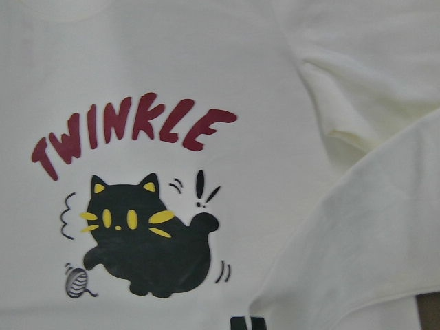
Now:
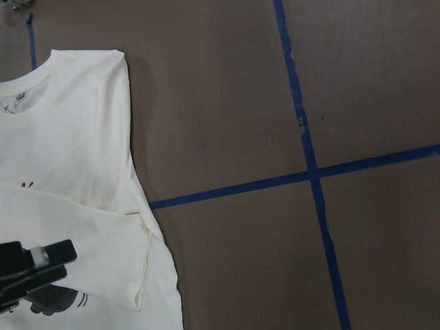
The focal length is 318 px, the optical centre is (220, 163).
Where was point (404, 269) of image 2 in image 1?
out of view
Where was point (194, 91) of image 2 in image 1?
out of view
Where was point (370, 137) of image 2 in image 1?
out of view
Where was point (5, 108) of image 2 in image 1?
out of view
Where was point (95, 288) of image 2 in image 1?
[244, 255]
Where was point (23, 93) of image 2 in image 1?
out of view
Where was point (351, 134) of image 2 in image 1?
out of view
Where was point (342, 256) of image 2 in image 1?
out of view
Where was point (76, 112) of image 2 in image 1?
out of view
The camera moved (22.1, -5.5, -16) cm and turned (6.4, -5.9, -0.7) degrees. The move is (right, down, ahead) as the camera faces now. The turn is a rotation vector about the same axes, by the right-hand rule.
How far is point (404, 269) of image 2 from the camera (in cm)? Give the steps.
Match in image 1: out of view, so can't triangulate
Depth by eye ≈ 30.1 cm
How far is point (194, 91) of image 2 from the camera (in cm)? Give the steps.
Match in image 1: out of view, so can't triangulate
Depth by eye ≈ 40.3 cm
